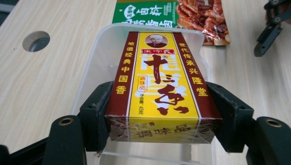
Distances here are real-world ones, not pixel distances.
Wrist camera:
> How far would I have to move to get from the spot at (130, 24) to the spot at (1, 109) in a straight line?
~0.236m.
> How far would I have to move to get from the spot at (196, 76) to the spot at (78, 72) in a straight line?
~0.215m.
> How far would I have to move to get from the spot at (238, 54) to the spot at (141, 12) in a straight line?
~0.205m.
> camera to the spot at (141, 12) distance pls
~0.305m.
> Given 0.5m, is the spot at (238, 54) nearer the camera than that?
Yes.
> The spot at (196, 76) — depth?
~0.097m.
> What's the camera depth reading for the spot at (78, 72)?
~0.253m.
